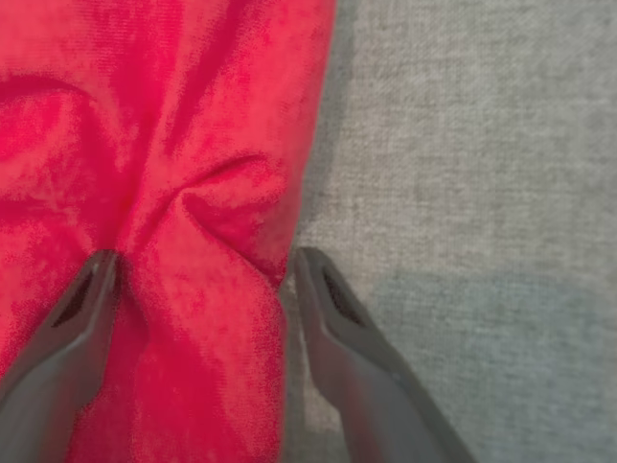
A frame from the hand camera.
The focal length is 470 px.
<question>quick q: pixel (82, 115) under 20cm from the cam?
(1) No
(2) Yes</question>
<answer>2</answer>
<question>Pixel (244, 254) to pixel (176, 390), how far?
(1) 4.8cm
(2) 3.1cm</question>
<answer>2</answer>
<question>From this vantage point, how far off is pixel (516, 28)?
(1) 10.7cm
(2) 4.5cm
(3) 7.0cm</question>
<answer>1</answer>
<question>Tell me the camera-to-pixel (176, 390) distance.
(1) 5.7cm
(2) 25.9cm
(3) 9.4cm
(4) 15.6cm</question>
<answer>3</answer>
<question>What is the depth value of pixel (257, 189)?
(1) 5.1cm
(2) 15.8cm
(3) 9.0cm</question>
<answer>3</answer>
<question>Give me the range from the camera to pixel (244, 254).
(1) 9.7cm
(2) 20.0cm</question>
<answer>1</answer>
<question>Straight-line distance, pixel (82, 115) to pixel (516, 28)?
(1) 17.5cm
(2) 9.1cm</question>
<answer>2</answer>
